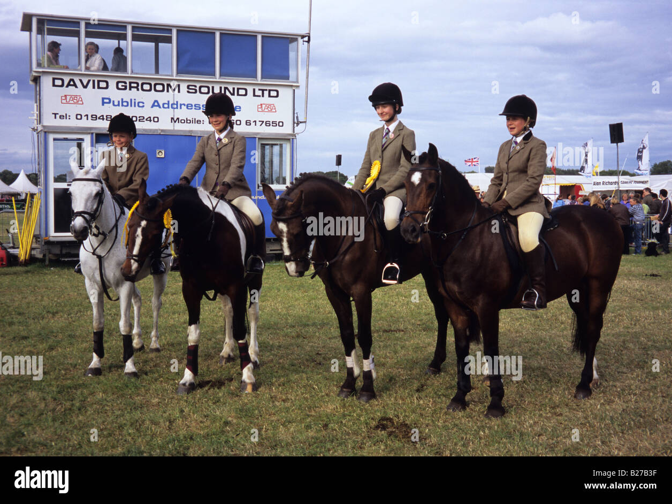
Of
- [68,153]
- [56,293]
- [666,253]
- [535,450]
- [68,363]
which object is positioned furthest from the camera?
[666,253]

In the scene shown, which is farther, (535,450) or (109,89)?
(109,89)

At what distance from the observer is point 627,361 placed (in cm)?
729

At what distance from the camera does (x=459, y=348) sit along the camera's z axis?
5708 millimetres

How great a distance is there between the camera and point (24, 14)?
1388cm

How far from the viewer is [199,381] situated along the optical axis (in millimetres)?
6561

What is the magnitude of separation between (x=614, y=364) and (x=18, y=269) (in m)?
15.5

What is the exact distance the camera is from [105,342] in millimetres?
8286

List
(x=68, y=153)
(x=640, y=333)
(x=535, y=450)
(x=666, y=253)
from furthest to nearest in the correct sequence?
(x=666, y=253) > (x=68, y=153) > (x=640, y=333) > (x=535, y=450)

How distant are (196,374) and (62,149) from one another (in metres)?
11.0

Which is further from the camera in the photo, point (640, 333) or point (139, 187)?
point (640, 333)

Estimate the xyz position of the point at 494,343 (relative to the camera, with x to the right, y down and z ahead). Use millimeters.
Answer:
(1595, 921, 5423)

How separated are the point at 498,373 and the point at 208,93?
13.0m

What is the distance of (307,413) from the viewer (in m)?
5.48

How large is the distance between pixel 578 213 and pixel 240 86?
11969 mm

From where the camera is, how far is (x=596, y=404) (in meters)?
5.69

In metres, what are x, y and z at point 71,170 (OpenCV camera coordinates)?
(-3.35, -1.03, 6.81)

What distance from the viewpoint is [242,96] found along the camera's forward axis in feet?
52.3

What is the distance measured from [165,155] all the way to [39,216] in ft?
13.0

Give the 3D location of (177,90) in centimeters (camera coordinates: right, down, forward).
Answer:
(-455, -465, 1542)

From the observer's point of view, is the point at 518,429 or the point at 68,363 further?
the point at 68,363

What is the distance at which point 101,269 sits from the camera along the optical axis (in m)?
6.61
